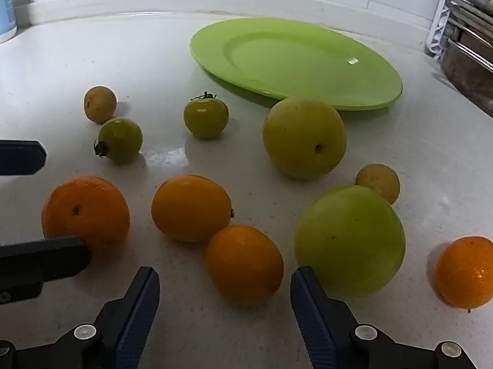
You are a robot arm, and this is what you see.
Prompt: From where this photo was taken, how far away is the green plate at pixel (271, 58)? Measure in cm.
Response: 30.4 centimeters

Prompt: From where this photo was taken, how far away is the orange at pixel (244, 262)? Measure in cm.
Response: 11.8 centimeters

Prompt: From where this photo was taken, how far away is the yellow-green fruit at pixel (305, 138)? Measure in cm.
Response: 16.0 centimeters

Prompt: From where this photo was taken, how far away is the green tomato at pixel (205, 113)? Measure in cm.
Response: 19.4 centimeters

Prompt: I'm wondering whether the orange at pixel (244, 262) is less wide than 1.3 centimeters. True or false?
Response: false

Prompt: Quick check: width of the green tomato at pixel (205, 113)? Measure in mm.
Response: 29 millimeters

